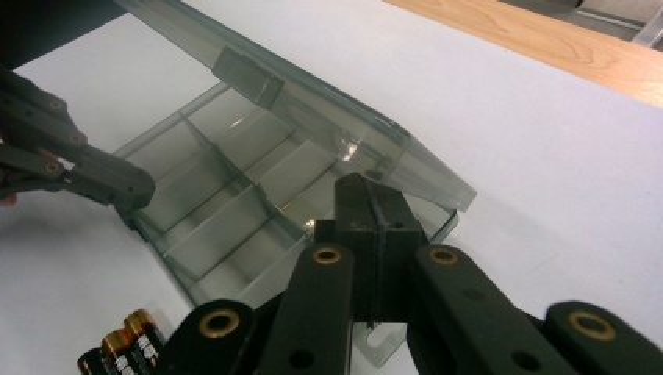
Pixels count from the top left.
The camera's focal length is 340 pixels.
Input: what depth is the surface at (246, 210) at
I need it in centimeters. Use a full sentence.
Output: The z-distance from the camera to the surface at (246, 210) is 21.1 cm.
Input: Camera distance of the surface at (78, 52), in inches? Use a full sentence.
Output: The surface at (78, 52) lies at roughly 15.2 in from the camera.
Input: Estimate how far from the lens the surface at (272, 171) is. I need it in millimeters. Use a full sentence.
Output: The surface at (272, 171) appears at a camera distance of 207 mm.
